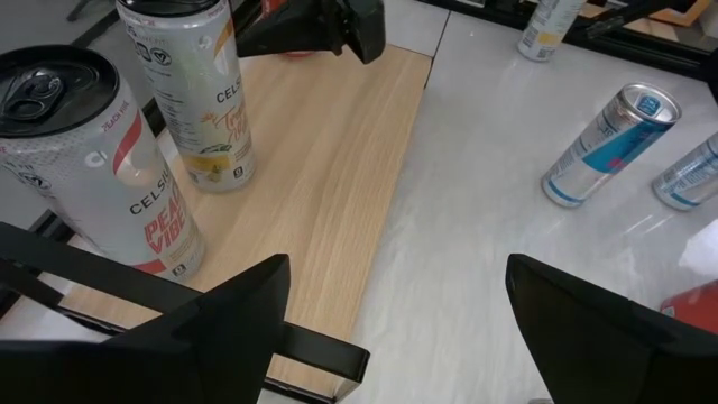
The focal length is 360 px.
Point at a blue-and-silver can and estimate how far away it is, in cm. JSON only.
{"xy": [640, 116], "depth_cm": 30.7}
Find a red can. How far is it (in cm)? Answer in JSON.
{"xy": [691, 306], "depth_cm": 31.8}
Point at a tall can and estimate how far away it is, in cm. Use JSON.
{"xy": [81, 153], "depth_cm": 14.3}
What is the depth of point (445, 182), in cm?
40.6
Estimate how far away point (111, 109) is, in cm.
14.5
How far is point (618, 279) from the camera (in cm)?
36.7
